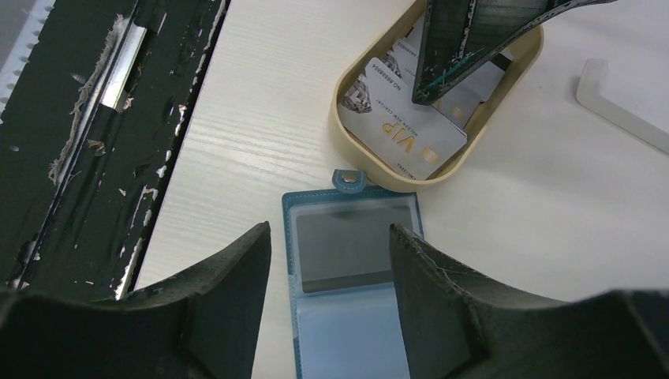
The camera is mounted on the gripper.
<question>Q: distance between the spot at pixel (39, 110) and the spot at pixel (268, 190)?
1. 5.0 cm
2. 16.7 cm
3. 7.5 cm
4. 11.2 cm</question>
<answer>2</answer>
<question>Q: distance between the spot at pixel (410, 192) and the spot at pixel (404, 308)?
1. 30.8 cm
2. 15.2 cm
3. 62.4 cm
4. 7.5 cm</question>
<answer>2</answer>
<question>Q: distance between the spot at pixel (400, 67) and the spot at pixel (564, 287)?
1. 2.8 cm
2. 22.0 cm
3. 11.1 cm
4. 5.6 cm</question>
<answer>2</answer>
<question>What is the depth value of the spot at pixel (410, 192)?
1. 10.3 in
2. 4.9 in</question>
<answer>1</answer>
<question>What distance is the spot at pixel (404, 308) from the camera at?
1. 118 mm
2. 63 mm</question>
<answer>1</answer>
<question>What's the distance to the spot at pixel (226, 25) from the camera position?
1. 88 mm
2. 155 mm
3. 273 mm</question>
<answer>3</answer>
